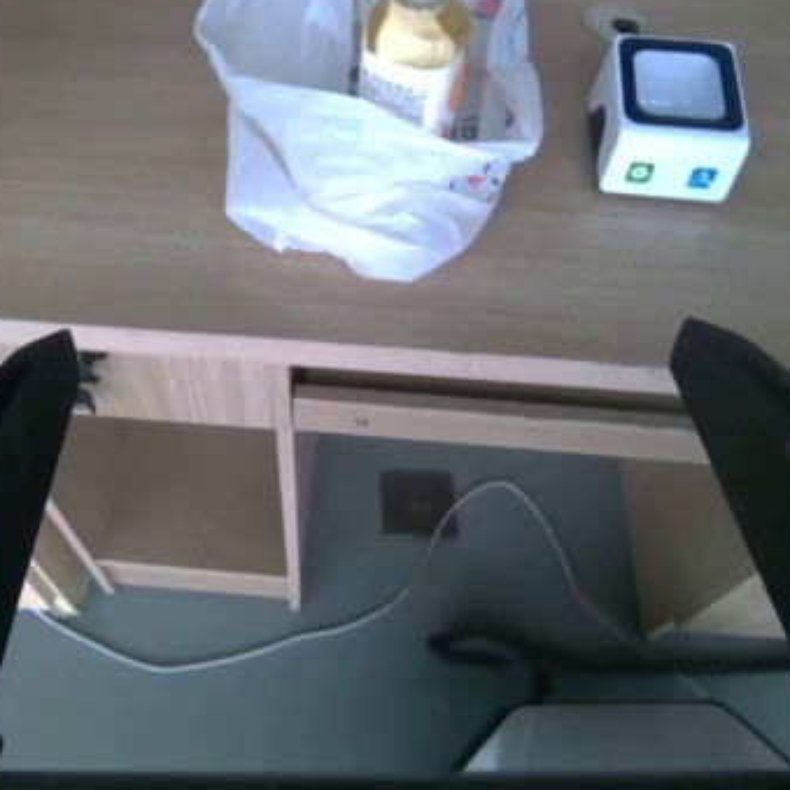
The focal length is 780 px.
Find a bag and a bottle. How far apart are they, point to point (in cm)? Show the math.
Bag: pixel (355, 187), depth ≈ 49.5 cm
Bottle: pixel (411, 78), depth ≈ 48.1 cm
Difference in the image plane ≈ 7.3 cm
Depth difference = 49.5 - 48.1 = 1.4 cm
Total distance = sqrt(difference in the image plane^2 + depth difference^2) = sqrt(7.3^2 + 1.4^2) = 7.4 cm
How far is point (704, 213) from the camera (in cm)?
58.1
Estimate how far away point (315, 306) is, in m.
0.53
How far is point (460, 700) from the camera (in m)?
1.05
